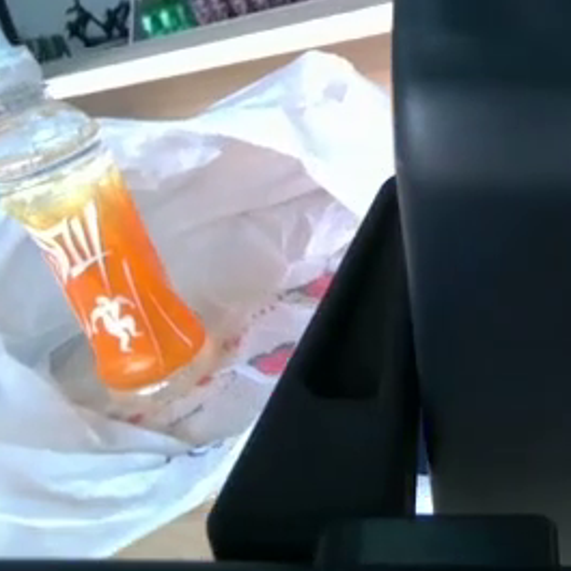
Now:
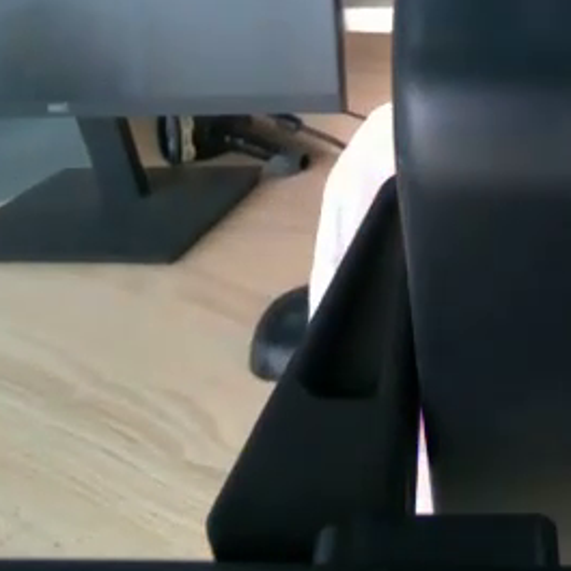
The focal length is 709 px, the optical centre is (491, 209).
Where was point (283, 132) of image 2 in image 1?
hidden
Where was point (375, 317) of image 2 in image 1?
on the gripper
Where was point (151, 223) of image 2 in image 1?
out of view
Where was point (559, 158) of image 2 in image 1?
on the gripper
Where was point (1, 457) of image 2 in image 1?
out of view
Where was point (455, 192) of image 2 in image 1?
on the gripper
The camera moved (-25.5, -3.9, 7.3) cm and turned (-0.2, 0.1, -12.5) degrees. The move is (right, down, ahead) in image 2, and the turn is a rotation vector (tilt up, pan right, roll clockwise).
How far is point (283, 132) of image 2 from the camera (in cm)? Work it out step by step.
Match in image 1: hidden, so can't triangulate
Depth ≈ 75.0 cm
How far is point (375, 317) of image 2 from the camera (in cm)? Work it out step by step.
Match in image 1: it moves with the camera, so can't triangulate
Depth ≈ 9.5 cm
